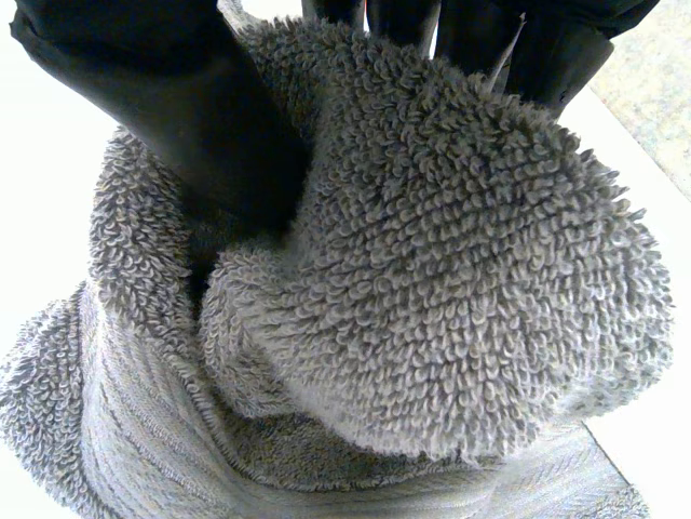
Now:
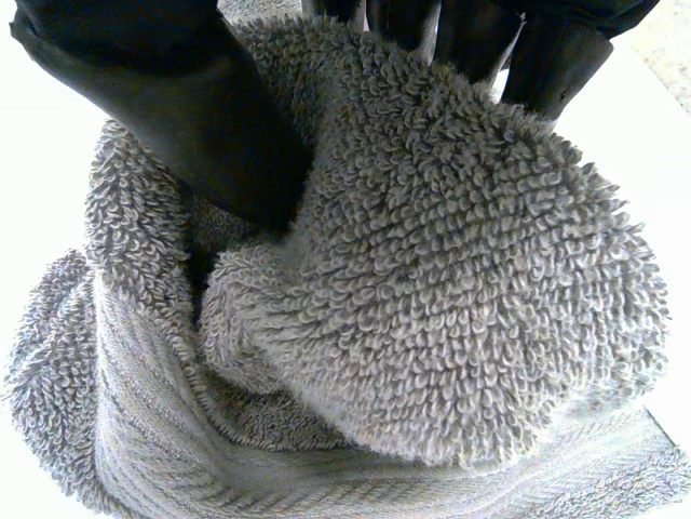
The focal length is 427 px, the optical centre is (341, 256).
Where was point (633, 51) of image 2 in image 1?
[593, 93]
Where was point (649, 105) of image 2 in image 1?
[608, 143]
